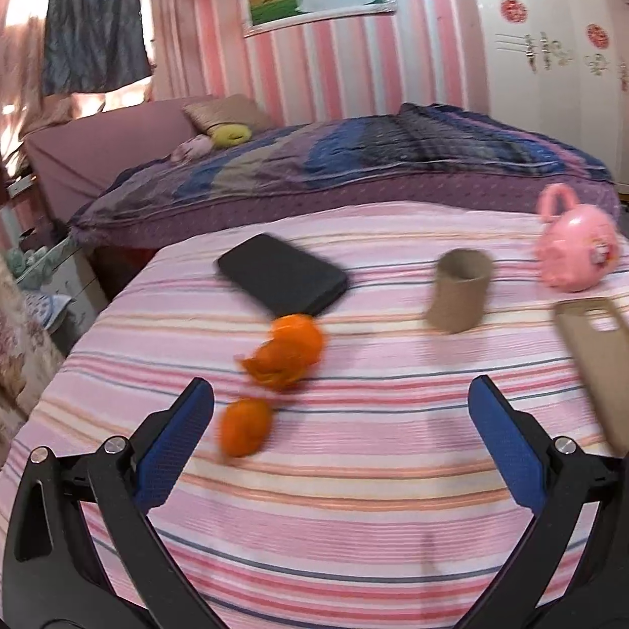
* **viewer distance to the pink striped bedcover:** 0.130m
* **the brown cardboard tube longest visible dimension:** 0.065m
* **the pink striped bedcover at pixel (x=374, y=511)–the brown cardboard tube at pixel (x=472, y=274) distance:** 0.172m
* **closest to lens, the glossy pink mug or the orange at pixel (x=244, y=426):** the orange
